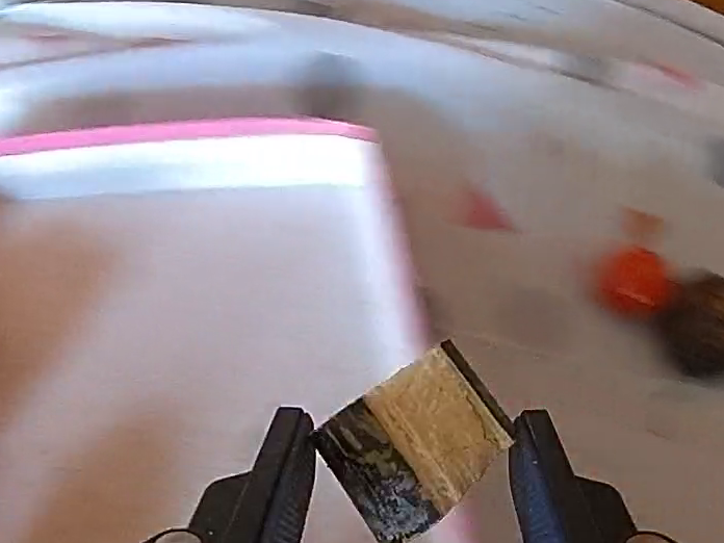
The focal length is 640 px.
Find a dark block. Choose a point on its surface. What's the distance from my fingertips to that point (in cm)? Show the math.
Where the fingertips would meet: at (408, 424), depth ≈ 13.1 cm
Dark block: at (412, 455), depth ≈ 10.3 cm
Ahead = object depth - fingertip depth = 10.3 - 13.1 = -2.8 cm
Right of the fingertips ≈ 0.1 cm
Down from the fingertips ≈ -0.2 cm
Total distance = √(ahead² + right² + down²) = √((-2.8)² + 0.1² + (-0.2)²) = 2.8 cm
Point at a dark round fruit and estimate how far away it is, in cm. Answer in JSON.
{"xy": [708, 325], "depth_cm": 23.2}
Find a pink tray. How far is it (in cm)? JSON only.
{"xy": [385, 221], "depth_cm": 21.4}
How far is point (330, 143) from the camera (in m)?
0.234
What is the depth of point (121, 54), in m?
0.260
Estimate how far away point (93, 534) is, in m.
0.159
